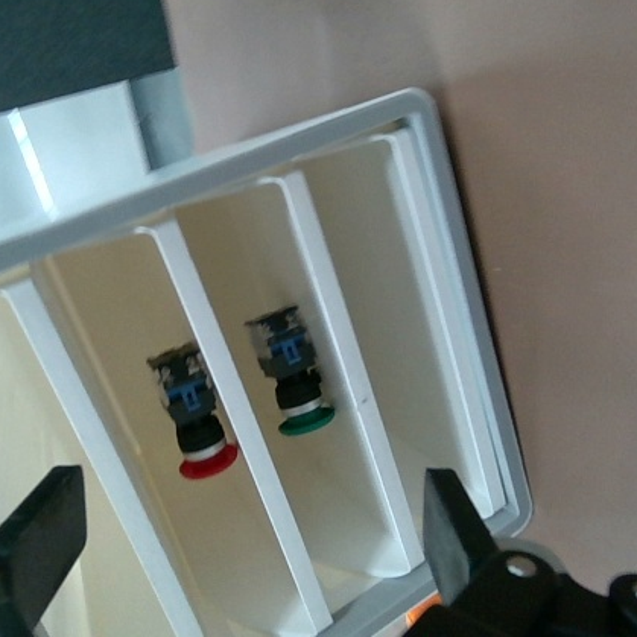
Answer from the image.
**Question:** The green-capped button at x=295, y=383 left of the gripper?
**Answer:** No

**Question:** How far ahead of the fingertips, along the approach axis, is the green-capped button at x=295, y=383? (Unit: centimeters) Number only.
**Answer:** 21

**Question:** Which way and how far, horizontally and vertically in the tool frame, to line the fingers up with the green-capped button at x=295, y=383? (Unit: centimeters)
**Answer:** right 1, down 2

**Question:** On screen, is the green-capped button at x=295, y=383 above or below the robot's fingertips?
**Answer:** Above

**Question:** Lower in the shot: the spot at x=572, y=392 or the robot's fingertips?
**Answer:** The robot's fingertips

